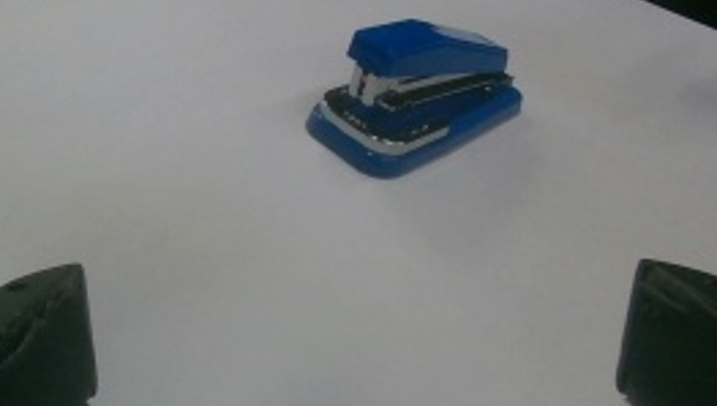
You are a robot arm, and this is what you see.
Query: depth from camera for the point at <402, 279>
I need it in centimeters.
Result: Around 23.1cm.
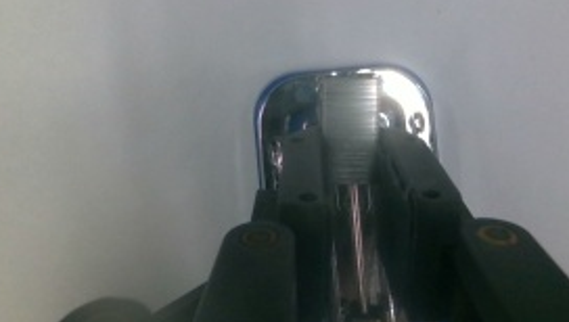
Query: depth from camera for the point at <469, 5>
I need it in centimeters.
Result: Around 14.7cm.
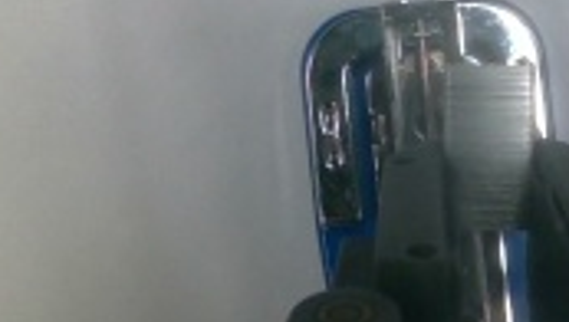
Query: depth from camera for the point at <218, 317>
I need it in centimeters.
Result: Around 18.1cm.
